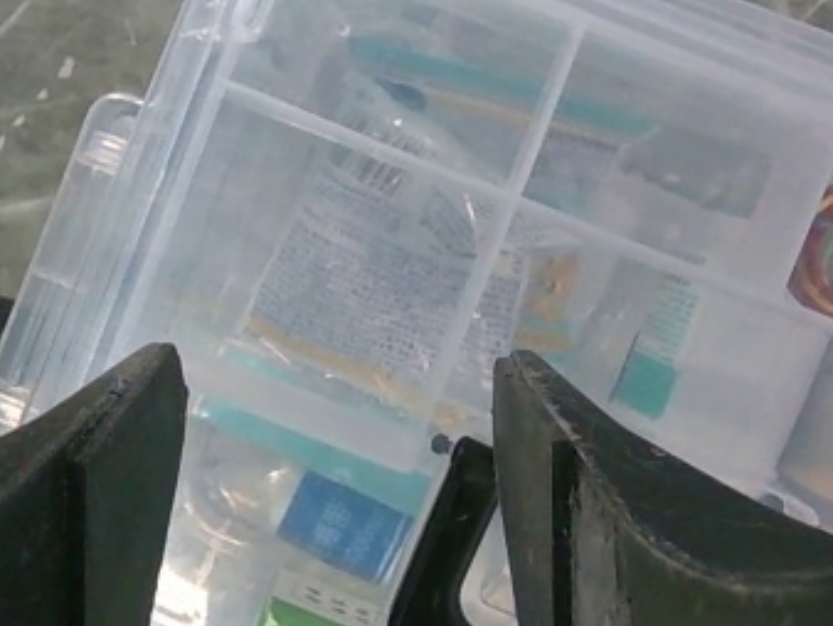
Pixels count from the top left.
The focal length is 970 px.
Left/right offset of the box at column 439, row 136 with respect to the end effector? 0.6 inches right
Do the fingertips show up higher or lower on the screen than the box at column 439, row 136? lower
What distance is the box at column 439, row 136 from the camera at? around 6.7 inches
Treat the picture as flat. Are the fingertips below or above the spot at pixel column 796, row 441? above
